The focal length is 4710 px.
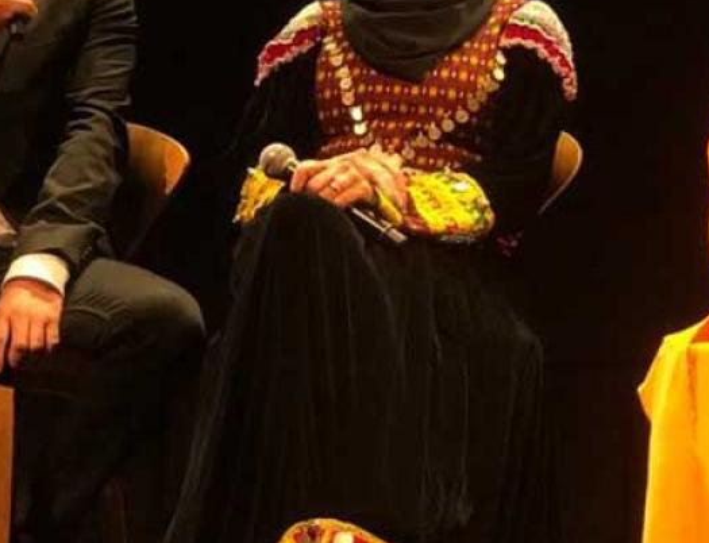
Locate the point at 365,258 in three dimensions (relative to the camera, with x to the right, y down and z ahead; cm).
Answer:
(1, -2, 633)

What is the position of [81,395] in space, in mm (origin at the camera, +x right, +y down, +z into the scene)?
(-371, 168, 6410)

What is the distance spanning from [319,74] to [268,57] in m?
0.12

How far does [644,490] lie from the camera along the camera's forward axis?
8.90m

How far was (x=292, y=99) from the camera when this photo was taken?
7043 mm

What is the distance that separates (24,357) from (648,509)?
0.87 meters

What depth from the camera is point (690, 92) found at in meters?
8.64

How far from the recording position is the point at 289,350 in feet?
20.5

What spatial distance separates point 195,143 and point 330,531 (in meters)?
3.25

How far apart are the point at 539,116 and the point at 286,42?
17.8 inches

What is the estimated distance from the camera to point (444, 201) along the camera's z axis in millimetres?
6501

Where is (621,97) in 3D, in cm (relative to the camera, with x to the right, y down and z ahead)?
(50, -32, 874)

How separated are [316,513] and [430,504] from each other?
16 cm

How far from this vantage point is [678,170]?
8.72m

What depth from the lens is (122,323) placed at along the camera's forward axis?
248 inches

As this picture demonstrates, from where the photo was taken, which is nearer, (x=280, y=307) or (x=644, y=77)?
(x=280, y=307)

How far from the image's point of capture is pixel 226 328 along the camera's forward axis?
6.36m

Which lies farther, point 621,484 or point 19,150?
point 621,484

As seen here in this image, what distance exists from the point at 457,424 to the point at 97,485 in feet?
1.61

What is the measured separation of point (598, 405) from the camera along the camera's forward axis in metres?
8.90
